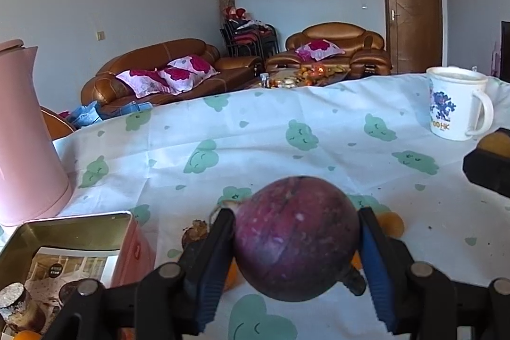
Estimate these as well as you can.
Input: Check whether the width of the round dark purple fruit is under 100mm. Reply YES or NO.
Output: YES
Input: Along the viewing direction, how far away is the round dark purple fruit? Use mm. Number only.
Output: 89
